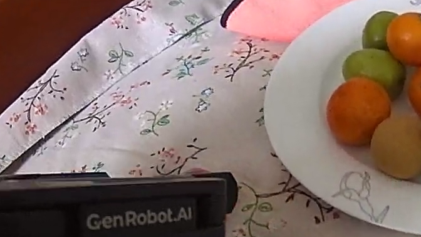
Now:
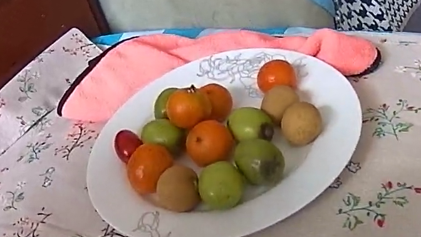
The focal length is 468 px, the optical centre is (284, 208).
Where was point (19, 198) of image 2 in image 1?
[163, 121]
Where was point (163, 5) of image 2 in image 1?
out of view
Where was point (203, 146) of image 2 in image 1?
out of view
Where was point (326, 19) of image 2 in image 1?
out of view
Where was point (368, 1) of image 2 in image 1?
out of view
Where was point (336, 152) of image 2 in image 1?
out of view
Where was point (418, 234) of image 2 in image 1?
out of view
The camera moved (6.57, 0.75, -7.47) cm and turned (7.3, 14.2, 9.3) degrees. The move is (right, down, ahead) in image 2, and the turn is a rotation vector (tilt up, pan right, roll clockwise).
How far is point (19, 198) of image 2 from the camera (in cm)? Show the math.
In image 1: (163, 121)
Lens distortion: too large to triangulate
Depth ≈ 35.5 cm
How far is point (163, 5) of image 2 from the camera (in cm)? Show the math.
In image 1: out of view, so can't triangulate
Depth ≈ 53.0 cm
